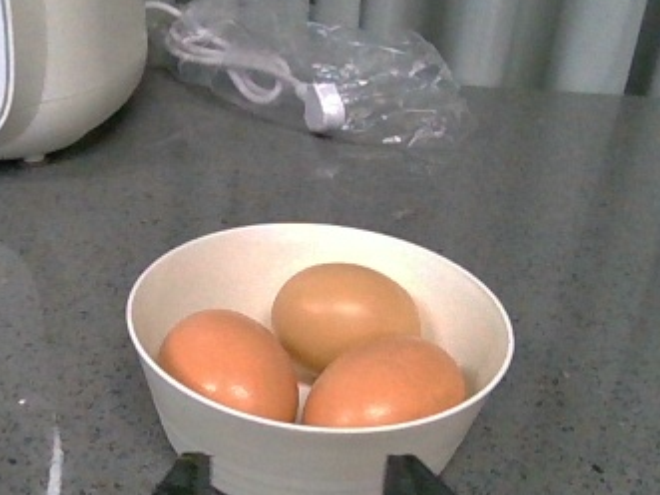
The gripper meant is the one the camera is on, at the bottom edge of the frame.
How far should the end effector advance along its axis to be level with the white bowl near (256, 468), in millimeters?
93 mm.
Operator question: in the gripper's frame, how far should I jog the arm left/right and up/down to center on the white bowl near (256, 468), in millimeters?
3 mm right, 83 mm down.
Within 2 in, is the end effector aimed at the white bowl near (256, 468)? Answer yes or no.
No.
